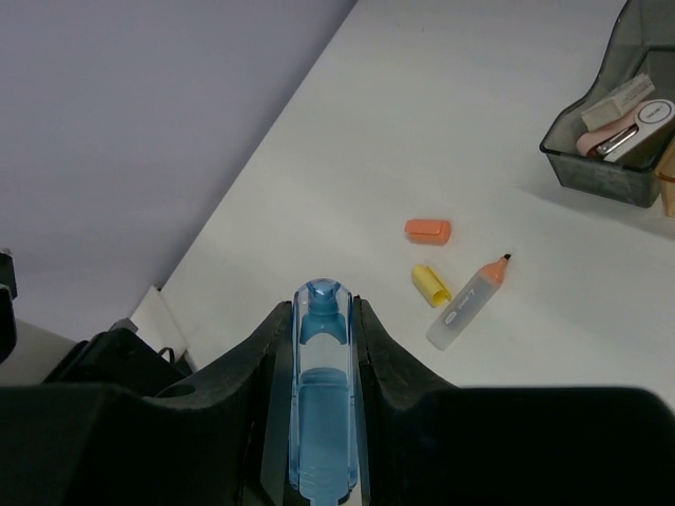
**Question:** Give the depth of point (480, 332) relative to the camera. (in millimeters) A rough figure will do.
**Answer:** 363

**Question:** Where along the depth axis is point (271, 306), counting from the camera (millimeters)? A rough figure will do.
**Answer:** 532

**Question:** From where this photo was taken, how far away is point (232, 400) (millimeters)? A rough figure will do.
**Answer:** 65

